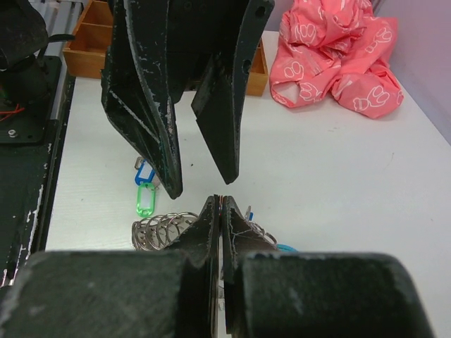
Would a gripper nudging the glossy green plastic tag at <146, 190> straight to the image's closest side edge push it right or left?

left

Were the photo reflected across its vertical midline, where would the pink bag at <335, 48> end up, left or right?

left

